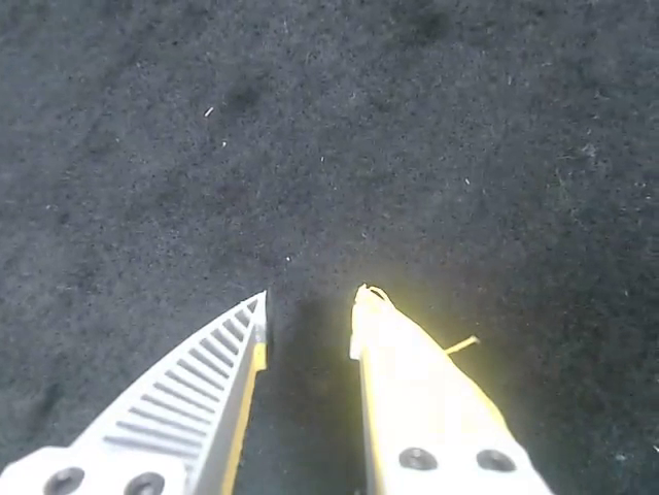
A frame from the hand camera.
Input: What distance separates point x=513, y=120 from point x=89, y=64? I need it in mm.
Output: 126 mm
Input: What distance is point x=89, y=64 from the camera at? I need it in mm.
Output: 140 mm
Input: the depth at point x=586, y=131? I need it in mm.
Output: 137 mm
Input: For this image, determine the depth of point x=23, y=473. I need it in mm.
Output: 66 mm
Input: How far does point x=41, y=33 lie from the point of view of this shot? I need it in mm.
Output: 141 mm
